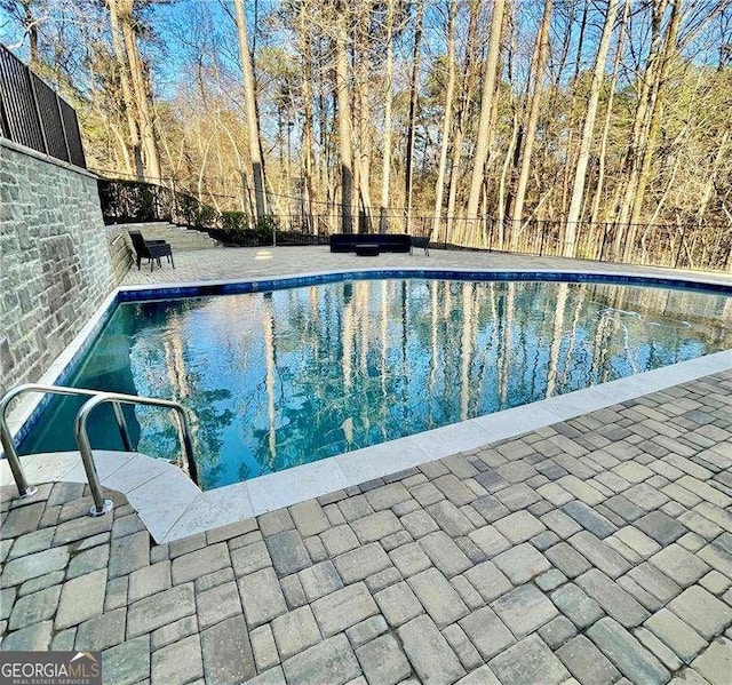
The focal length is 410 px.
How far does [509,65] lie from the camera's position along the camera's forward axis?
15695 mm

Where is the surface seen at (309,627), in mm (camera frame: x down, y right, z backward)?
(1032, -205, -1491)

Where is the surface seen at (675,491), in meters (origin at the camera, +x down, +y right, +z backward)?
(0.80, 1.67, -2.22)

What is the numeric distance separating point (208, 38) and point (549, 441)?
22.3m

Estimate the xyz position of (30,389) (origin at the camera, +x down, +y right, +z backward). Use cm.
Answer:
(21, -151, -185)

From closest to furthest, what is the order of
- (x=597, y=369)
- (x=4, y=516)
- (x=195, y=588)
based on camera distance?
(x=195, y=588) → (x=4, y=516) → (x=597, y=369)

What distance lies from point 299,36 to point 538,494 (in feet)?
41.7

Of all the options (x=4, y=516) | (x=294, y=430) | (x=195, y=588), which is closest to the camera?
(x=195, y=588)

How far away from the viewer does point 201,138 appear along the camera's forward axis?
846 inches

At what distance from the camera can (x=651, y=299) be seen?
7941mm

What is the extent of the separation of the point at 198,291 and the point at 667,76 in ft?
41.6

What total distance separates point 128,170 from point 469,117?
14.6 meters

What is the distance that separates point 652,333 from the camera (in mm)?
5906

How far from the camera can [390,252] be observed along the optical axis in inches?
493

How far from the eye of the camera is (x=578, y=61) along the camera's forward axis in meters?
12.4

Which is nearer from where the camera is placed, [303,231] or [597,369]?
[597,369]

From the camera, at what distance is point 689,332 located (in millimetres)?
5914

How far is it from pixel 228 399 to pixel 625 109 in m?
17.4

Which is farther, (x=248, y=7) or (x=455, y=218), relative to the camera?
(x=248, y=7)

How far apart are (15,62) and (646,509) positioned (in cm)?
651

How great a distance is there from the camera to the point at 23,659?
1.39 metres

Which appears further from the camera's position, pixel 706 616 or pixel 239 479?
pixel 239 479

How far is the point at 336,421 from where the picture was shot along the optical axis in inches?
145
